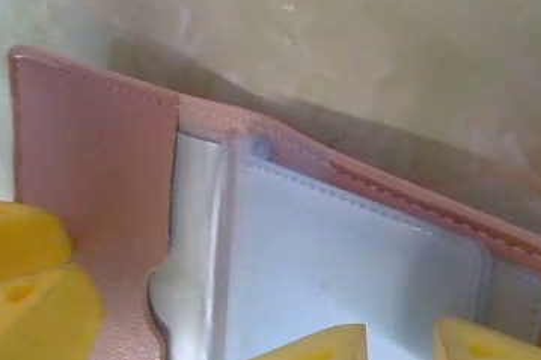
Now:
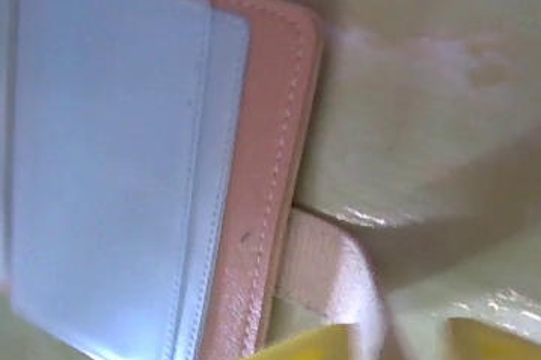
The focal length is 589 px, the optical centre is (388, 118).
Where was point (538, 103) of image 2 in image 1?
out of view
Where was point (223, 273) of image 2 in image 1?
out of view
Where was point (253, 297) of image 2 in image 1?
out of view
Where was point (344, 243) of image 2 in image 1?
out of view
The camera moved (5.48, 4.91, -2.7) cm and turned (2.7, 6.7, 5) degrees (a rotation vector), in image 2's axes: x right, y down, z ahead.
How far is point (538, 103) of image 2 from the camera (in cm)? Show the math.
Match in image 1: out of view, so can't triangulate
Depth ~ 9.9 cm
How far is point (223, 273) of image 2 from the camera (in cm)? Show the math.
Match in image 1: out of view, so can't triangulate
Depth ~ 13.2 cm
